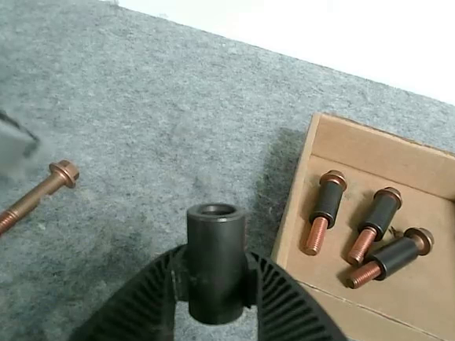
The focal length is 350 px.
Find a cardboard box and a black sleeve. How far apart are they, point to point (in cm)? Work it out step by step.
Cardboard box: at (415, 161), depth ≈ 27.9 cm
Black sleeve: at (214, 236), depth ≈ 10.7 cm
Difference in the image plane ≈ 15.1 cm
Depth difference = 27.9 - 10.7 = 17.2 cm
Straight-line distance = √(difference in the image plane² + depth difference²) = √(15.1² + 17.2²) = 22.9 cm
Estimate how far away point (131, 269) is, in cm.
20.3
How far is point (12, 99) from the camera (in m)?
0.28
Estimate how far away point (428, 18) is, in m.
0.36
